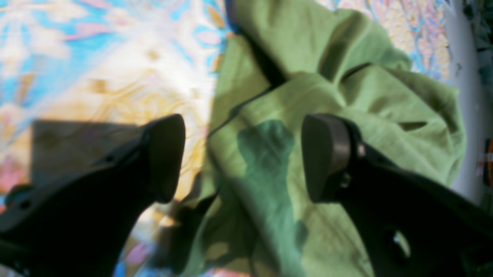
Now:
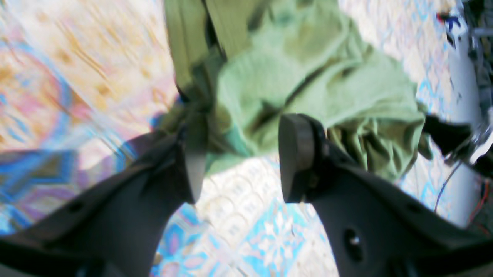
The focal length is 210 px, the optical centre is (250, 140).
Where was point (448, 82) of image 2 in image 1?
[445, 51]
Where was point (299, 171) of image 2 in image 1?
on the gripper
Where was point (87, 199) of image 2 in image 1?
on the gripper
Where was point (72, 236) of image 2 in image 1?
on the gripper
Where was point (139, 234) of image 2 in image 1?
on the gripper
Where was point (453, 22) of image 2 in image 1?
out of view
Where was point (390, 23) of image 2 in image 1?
out of view
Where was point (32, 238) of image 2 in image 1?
on the gripper
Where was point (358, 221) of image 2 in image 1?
on the gripper
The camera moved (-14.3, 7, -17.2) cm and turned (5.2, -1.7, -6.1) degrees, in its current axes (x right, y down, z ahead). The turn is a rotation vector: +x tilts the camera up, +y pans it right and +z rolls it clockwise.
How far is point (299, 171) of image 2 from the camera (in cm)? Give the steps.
Same point in image 1: it moves with the camera, so can't triangulate
Depth ≈ 9.0 cm
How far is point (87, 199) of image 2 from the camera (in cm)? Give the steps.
Same point in image 1: it moves with the camera, so can't triangulate
Depth ≈ 6.0 cm
